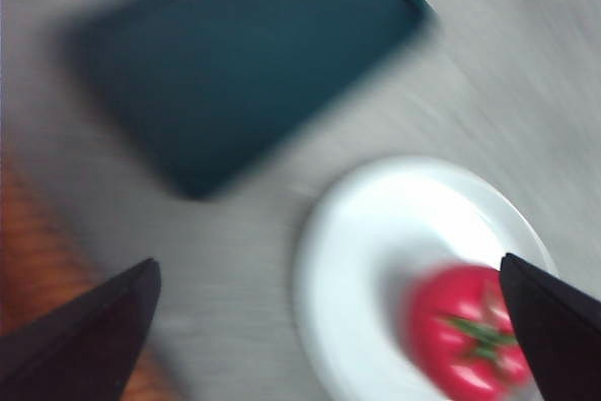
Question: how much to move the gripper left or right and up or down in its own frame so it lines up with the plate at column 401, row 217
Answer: The sideways and vertical offset from the gripper's axis to the plate at column 401, row 217 is 5.1 cm to the right and 9.2 cm down.

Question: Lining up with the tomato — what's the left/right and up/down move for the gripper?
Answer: Adjust 7.4 cm to the right and 12.0 cm down.

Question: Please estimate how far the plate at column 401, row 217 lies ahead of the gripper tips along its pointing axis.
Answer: Around 20.3 cm to go.

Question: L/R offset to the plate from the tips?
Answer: Estimate: 5.1 cm to the right.

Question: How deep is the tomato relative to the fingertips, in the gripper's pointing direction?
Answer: Estimated 10.5 cm.

